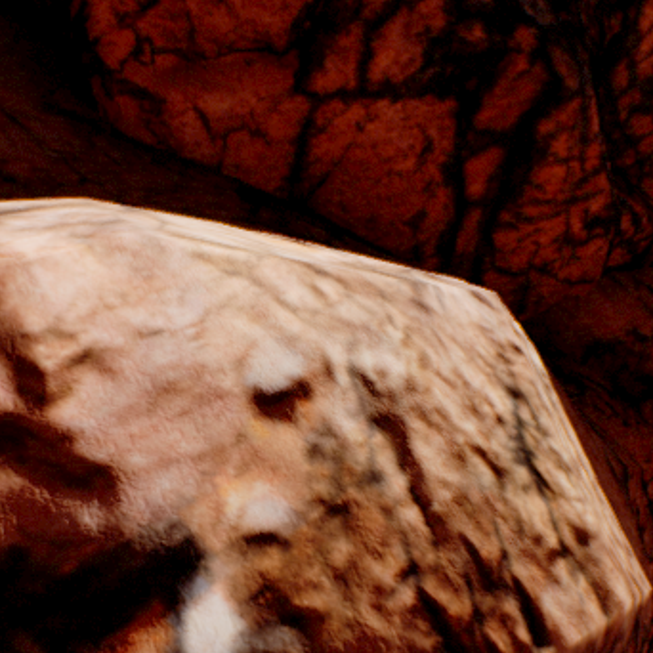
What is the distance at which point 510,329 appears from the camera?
710cm

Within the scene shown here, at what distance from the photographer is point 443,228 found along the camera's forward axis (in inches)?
495

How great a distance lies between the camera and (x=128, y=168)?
924cm

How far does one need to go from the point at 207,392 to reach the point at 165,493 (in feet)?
2.89

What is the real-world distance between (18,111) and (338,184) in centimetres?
552

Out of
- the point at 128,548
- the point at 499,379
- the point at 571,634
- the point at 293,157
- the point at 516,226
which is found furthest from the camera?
the point at 516,226

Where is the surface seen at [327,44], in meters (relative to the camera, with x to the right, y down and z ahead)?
(-0.10, -4.69, 11.24)

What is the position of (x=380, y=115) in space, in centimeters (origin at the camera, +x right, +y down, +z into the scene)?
(83, -356, 1144)

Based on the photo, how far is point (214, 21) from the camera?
11.1 metres

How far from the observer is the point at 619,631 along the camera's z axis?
5.33 metres

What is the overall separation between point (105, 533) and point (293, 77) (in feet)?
31.1

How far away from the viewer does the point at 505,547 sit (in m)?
4.67

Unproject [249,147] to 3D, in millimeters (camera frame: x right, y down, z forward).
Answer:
(-1415, -3035, 11009)

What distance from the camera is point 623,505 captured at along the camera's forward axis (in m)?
8.60

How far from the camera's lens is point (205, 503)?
3543mm

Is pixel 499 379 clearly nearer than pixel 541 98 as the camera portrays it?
Yes

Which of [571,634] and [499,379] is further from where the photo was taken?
[499,379]

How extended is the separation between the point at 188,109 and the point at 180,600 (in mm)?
9303

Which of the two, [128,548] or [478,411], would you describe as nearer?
[128,548]

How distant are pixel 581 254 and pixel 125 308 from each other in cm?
1147

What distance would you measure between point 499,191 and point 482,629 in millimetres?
9911

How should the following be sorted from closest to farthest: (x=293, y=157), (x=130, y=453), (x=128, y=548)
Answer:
1. (x=128, y=548)
2. (x=130, y=453)
3. (x=293, y=157)

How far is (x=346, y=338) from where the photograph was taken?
5251 mm
